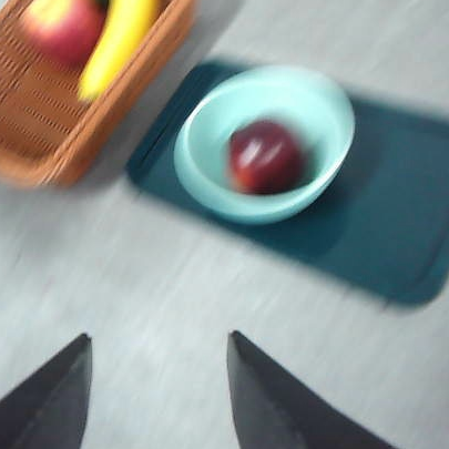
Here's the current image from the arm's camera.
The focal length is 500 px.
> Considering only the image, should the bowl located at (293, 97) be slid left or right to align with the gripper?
left
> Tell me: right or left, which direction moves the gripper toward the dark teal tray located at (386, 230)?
right
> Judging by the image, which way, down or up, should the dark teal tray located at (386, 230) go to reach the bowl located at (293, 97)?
up
